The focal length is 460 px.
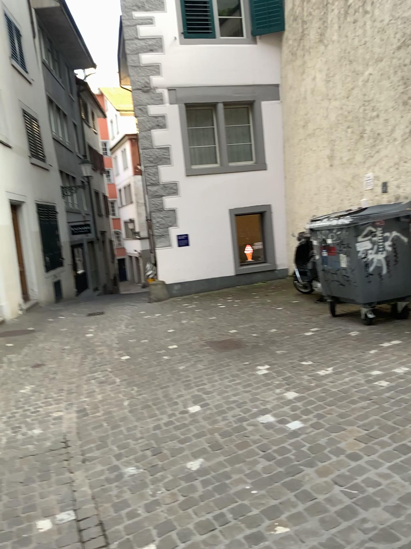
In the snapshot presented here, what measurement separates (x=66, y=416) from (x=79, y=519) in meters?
1.48

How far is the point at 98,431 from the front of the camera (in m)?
3.48

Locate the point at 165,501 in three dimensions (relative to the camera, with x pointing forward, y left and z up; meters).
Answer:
(2.43, 0.21, -1.24)

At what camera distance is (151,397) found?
402cm

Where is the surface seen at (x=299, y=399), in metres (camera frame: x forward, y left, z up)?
(3.40, -0.71, -0.97)

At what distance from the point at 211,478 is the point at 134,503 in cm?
44

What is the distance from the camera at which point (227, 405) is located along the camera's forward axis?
355cm

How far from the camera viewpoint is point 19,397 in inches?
171

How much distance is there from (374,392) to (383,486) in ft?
3.64

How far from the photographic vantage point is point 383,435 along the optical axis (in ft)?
8.76

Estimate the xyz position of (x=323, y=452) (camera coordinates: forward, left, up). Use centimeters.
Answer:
(260, -68, -105)

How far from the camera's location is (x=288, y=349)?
4719mm

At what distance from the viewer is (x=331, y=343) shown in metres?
4.64

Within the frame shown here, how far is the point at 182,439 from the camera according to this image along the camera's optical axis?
10.2ft

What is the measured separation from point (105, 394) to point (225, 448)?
5.69ft

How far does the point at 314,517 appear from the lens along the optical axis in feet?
6.89
